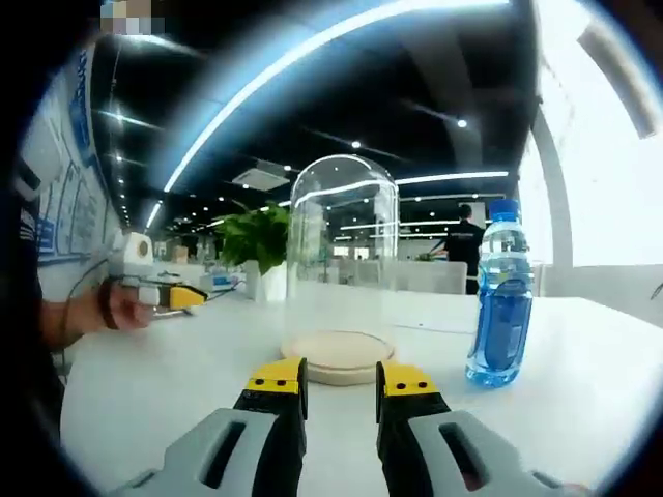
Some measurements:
Q1. Next, the distance between the Mizone bottle located at (499, 294) and the potted plant located at (254, 236).
Options: 579 millimetres | 958 millimetres
A1. 579 millimetres

Q2. Next, the distance between pixel (229, 152) and pixel (353, 341).
Options: 3923 millimetres | 7271 millimetres
A2. 3923 millimetres

Q3. Next, the distance between pixel (328, 104) and pixel (347, 186).
Options: 2716 millimetres | 12390 millimetres | 5801 millimetres | 1272 millimetres
A3. 2716 millimetres

Q4. Next, the distance between pixel (259, 112) and pixel (497, 201).
Options: 2174 millimetres | 3098 millimetres | 1071 millimetres | 1526 millimetres
A4. 3098 millimetres

Q5. I want to know how far the Mizone bottle located at (499, 294) is from the camera.
Options: 283 millimetres | 172 millimetres
A5. 172 millimetres

Q6. please estimate depth for the potted plant located at (254, 236)
Options: 309 millimetres | 583 millimetres | 164 millimetres
A6. 583 millimetres

